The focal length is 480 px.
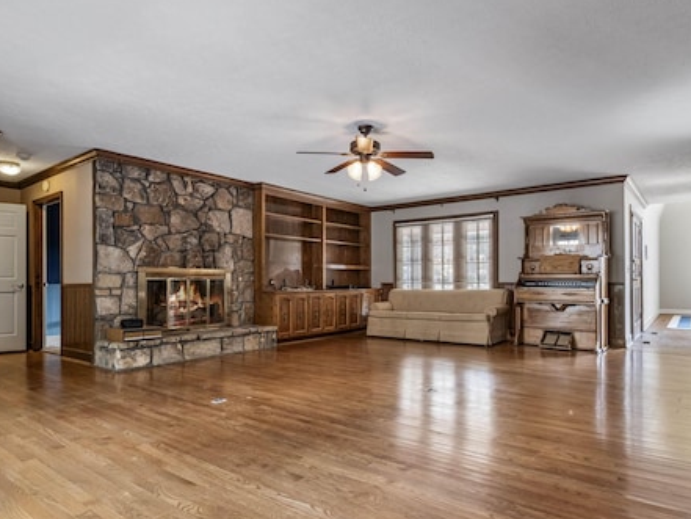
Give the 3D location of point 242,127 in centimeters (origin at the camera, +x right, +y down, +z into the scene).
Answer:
(-104, -132, 498)

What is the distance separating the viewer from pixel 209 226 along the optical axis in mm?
7198

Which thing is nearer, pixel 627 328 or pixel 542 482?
pixel 542 482

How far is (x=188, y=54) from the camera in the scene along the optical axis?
134 inches

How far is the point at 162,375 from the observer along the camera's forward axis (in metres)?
5.13

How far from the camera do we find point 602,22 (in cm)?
294

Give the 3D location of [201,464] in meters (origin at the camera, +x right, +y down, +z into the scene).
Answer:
(-0.79, 1.13, 2.61)

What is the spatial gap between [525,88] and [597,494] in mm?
3043

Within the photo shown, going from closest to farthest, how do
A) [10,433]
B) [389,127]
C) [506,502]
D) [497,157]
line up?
[506,502], [10,433], [389,127], [497,157]

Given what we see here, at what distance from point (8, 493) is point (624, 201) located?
25.8 feet

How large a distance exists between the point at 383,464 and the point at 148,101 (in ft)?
11.7

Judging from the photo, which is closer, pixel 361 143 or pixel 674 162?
pixel 361 143

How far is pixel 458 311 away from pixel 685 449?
5.42m

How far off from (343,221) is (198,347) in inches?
181

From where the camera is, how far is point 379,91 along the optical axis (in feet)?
13.1

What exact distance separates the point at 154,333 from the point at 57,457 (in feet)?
10.5

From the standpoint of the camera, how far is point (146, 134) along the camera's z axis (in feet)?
17.2

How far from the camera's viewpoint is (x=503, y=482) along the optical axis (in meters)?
2.30

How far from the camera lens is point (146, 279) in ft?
20.5

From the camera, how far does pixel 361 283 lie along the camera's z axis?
10193 mm

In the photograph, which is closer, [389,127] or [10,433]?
[10,433]

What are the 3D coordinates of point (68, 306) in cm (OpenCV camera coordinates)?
(-364, 63, 643)

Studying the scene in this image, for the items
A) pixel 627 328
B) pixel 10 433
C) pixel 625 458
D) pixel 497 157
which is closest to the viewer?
pixel 625 458
